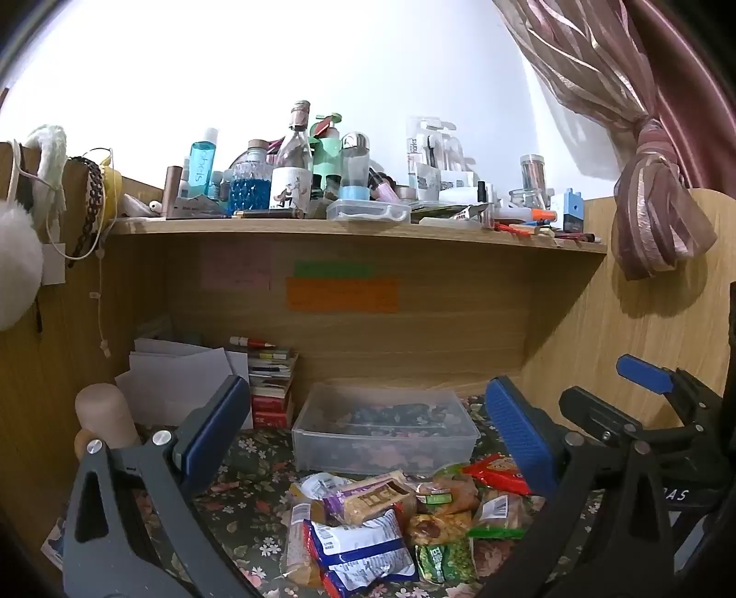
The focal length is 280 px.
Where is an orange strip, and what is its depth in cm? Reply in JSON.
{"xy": [371, 296], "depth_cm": 52.9}
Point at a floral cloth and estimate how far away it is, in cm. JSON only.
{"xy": [244, 509], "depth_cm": 24.1}
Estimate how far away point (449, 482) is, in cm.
24.3
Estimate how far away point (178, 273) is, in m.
0.467
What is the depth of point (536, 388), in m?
0.524
